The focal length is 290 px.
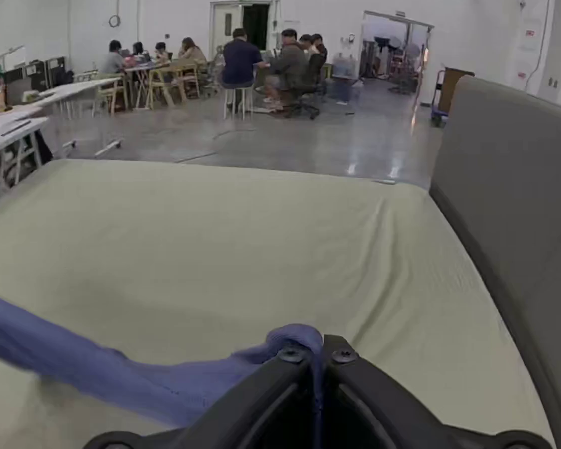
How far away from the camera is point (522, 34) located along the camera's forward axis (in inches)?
168.03

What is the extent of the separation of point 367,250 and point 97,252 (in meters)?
0.783

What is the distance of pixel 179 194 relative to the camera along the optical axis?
101.4cm

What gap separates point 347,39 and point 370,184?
6.090m

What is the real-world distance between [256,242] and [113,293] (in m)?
0.409

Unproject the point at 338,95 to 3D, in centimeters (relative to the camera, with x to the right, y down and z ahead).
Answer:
(114.9, -264.2, 536.3)

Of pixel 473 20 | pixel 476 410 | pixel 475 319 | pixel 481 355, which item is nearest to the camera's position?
pixel 476 410

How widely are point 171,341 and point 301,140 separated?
9.574 ft

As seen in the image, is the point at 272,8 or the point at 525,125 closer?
the point at 525,125

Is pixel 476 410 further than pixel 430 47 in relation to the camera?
No

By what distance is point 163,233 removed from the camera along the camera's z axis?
2.685ft

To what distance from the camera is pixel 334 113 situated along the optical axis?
14.503 ft

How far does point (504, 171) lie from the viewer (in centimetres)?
60.7

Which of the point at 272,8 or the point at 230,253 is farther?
the point at 272,8

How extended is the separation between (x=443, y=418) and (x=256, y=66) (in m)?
4.117

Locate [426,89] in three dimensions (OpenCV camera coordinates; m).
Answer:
(3.573, -3.389, 5.933)

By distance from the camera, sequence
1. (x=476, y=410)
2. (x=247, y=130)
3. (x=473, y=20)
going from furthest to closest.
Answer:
(x=473, y=20) → (x=247, y=130) → (x=476, y=410)

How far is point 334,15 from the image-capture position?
5.224 metres

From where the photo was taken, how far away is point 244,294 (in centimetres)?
64.5

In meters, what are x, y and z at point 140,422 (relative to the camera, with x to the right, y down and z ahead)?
(-0.250, 0.336, 0.380)

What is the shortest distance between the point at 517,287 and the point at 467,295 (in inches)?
5.51

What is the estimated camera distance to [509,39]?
466.5cm

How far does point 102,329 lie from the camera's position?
0.528m
